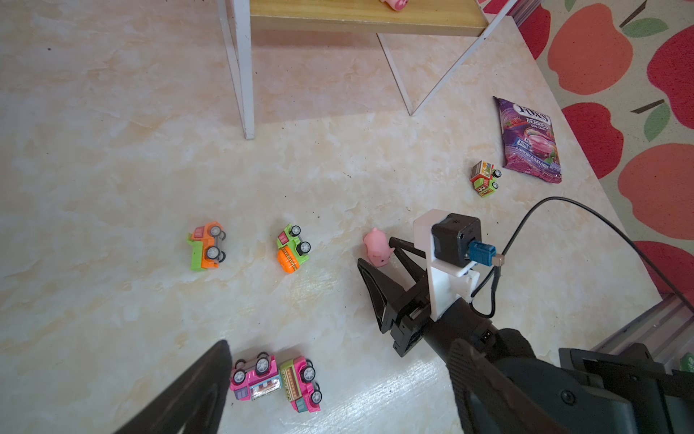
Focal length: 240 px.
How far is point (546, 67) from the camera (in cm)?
64.9
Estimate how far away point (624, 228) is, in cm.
51.9
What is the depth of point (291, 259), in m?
0.28
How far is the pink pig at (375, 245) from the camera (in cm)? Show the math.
True span ≈ 4.6 cm
Endpoints: (368, 233), (387, 263)
Span in pixels = √((387 − 368)² + (263 − 233)²) = 36 px
Depth = focal length × true span / span in pixels = 240 × 4.6 / 36 = 30.7 cm
